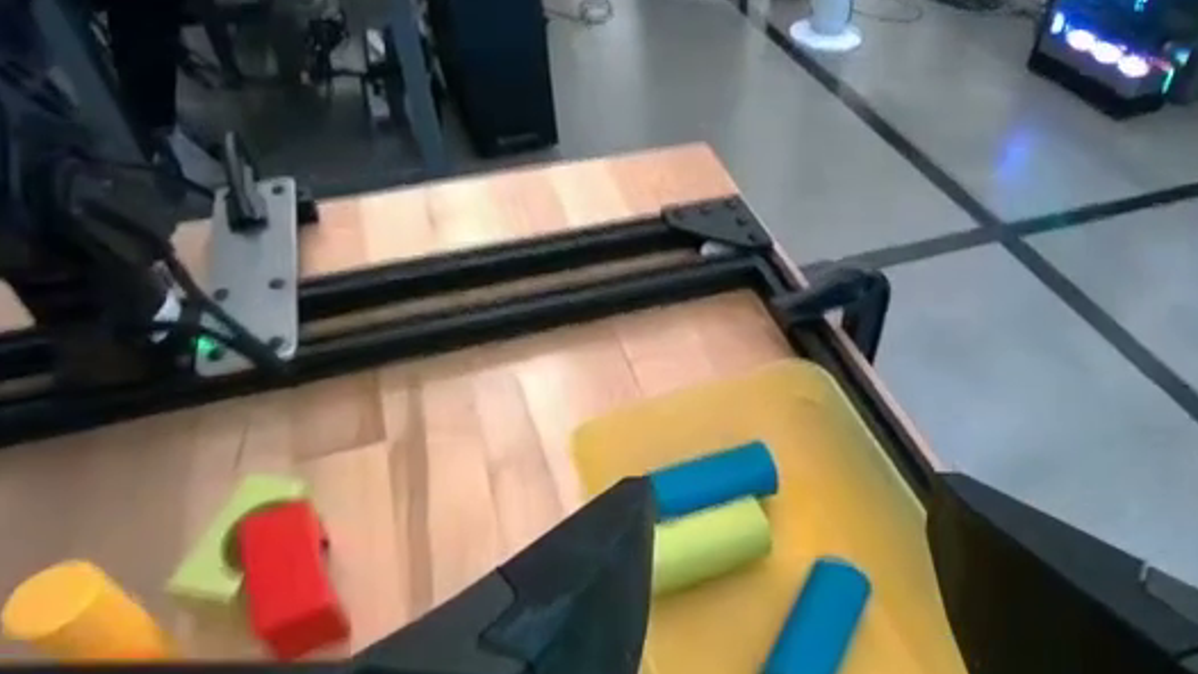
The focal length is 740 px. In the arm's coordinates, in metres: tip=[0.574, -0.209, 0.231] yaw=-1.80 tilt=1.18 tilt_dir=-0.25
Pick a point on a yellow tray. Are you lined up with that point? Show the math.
Yellow tray: pixel (739, 417)
Spot straight below the gripper: below the image
Offset right in the image ≈ 0.010 m
Offset up in the image ≈ 0.195 m
Image right, in the arm's axes = (cos(yaw), sin(yaw)) = (cos(-1.80), sin(-1.80)) = (-0.227, -0.974)
Image up, in the arm's axes = (-sin(yaw), cos(yaw)) = (0.974, -0.227)
Move = offset right · image right + offset up · image up = 0.010 · (-0.227, -0.974) + 0.195 · (0.974, -0.227) = (0.188, -0.054) m
New position = tip + move = (0.574, -0.209) + (0.188, -0.054) = (0.762, -0.263) m
Distance to move = √(0.188² + (-0.054)²) = 0.196 m
Lined up (within 0.02 m)? 0.196 ≥ 0.02, so no
